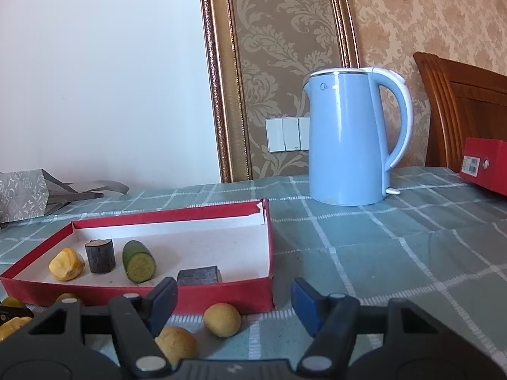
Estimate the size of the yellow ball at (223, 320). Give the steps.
Physical size ≈ 2.9 cm
Edges: (208, 307), (237, 332)
Size in pixels = sqrt((237 - 208)^2 + (332 - 307)^2) = 38 px
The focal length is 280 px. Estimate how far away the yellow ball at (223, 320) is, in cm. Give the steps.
Depth = focal length * physical size / size in pixels = 280 * 2.9 / 38 = 21.4 cm
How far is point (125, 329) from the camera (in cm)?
7.0
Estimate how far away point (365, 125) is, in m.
0.422
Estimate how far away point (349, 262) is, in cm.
28.6
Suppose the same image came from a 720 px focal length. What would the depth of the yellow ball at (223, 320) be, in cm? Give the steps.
Depth = focal length * physical size / size in pixels = 720 * 2.9 / 38 = 54.9 cm
